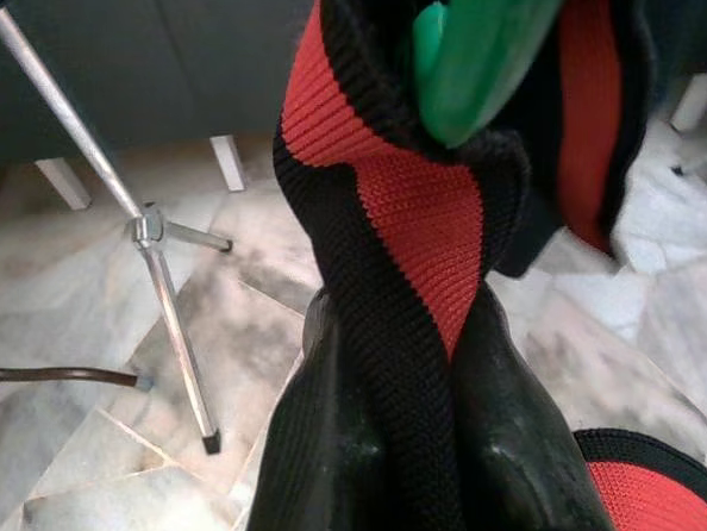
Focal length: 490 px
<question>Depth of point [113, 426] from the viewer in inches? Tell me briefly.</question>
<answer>Point [113, 426] sits about 32.5 inches away.</answer>
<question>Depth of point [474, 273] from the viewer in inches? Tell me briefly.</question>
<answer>Point [474, 273] sits about 2.4 inches away.</answer>
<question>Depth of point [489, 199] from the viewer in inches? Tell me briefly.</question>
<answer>Point [489, 199] sits about 2.4 inches away.</answer>
